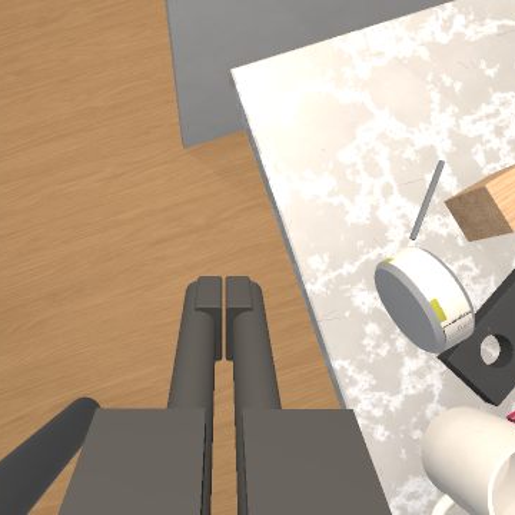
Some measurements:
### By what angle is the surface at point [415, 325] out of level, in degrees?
90°

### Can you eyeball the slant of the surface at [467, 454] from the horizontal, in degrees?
90°

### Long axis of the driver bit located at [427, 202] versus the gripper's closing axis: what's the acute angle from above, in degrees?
67°

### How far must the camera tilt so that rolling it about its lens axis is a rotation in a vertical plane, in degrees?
82°

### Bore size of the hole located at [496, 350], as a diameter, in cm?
2.9 cm

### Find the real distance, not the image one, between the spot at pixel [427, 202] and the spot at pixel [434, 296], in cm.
12.2 cm

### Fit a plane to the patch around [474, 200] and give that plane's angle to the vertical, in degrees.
0°

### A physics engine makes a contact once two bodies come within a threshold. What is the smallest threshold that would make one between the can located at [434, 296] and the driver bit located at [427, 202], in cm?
2.6 cm

